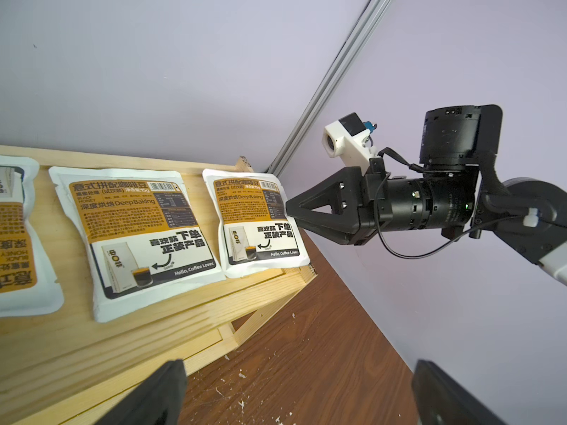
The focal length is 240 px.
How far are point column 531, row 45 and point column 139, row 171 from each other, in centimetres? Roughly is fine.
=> About 63 cm
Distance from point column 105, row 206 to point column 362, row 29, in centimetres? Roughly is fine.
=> About 60 cm
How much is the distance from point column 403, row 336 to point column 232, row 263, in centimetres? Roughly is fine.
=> About 59 cm
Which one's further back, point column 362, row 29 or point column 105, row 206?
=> Point column 362, row 29
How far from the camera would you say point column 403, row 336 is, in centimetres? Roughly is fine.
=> About 60 cm
